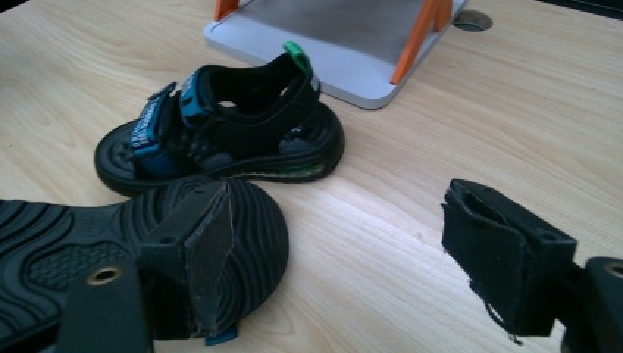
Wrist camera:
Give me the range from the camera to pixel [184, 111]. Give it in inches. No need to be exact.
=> Somewhere near 8 inches.
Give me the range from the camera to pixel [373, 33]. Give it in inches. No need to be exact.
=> Somewhere near 14 inches.
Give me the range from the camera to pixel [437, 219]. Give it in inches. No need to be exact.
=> Somewhere near 9 inches.
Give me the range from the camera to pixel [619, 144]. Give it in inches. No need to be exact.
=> Somewhere near 11 inches.
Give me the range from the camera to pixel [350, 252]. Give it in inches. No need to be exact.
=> Somewhere near 9 inches.
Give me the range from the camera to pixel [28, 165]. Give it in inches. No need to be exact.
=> Somewhere near 11 inches.
